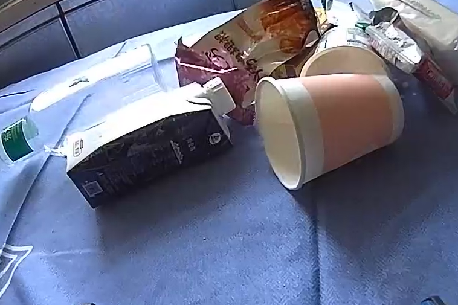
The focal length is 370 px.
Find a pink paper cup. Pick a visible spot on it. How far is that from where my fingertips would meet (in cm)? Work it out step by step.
Where the fingertips would meet: at (261, 304), depth ≈ 12.9 cm
Pink paper cup: at (330, 125), depth ≈ 20.5 cm
Ahead = object depth − fingertip depth = 20.5 − 12.9 = 7.6 cm
Right of the fingertips ≈ 4.0 cm
Down from the fingertips ≈ -8.0 cm
Straight-line distance = √(ahead² + right² + down²) = √(7.6² + 4.0² + (-8.0)²) = 11.7 cm
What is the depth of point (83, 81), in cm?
29.5
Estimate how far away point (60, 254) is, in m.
0.251
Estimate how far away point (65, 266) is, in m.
0.243
